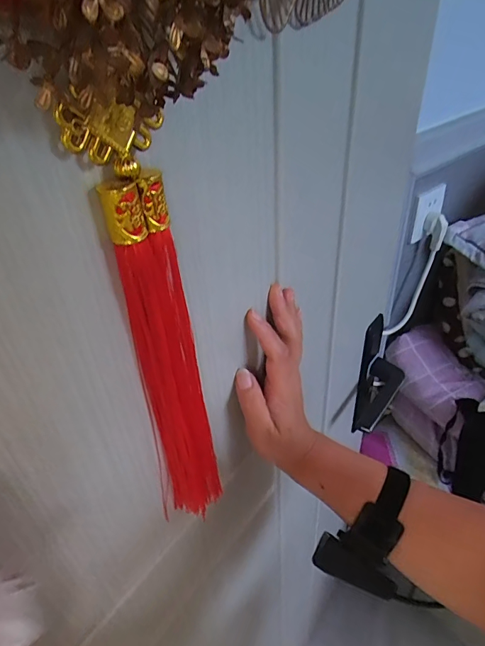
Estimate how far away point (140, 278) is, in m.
0.246
